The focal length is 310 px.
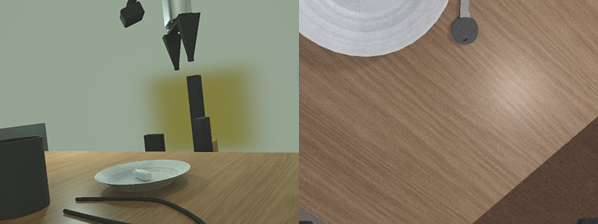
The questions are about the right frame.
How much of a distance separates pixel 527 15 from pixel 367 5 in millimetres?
139

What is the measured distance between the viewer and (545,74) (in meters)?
0.30

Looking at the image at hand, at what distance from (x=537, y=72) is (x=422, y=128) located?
12.4 centimetres

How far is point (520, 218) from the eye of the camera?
1.47 meters

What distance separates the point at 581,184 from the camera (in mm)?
1397

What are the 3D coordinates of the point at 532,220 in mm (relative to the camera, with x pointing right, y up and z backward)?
(392, -506, -1470)

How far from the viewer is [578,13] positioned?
275mm

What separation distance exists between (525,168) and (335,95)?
0.21m

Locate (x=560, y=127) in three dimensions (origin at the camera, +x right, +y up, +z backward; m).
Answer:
(0.113, -0.015, -0.316)

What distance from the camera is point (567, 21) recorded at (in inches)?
10.94

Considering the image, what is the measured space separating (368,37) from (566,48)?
0.18 meters

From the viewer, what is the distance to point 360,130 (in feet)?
1.04

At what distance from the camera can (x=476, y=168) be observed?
1.097 feet

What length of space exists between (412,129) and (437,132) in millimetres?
26

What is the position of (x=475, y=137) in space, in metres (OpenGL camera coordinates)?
(0.028, -0.026, -0.321)

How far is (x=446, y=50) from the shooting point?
28.7 centimetres

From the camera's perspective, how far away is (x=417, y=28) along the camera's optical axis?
0.858 feet
